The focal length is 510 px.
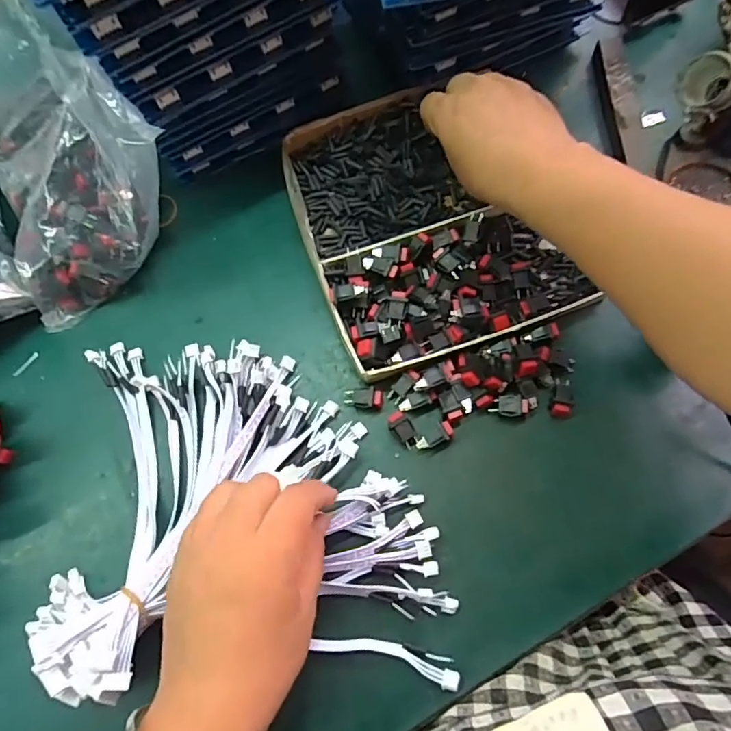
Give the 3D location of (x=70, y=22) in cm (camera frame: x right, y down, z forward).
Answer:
(-15.7, -18.3, 27.0)

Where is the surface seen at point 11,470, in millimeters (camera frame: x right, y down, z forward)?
(-239, 71, 344)

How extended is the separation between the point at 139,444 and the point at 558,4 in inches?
17.36

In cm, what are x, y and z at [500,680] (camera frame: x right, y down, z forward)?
(7.4, 17.2, 27.7)

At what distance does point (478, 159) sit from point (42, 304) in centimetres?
31.4

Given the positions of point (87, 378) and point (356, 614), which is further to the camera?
point (87, 378)

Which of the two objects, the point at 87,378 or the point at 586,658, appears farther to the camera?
the point at 87,378

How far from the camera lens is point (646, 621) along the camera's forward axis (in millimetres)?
327

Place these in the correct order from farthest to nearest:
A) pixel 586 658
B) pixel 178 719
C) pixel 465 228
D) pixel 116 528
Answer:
pixel 465 228
pixel 116 528
pixel 586 658
pixel 178 719

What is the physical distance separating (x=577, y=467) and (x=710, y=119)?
27.2 centimetres

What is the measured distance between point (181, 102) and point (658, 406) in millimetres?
385

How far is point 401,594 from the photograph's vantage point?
0.297 m

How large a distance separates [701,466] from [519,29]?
344 mm

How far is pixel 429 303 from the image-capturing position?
34.7 cm

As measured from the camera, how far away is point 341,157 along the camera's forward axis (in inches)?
15.38

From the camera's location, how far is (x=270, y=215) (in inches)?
15.50

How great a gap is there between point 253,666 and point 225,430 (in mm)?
146

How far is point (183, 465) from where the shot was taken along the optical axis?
0.336m

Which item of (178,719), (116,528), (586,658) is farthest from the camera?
(116,528)

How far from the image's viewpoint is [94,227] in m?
0.355

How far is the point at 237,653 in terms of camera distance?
0.218 meters

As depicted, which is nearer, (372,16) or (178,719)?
(178,719)

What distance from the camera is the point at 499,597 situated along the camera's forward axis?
1.021 feet
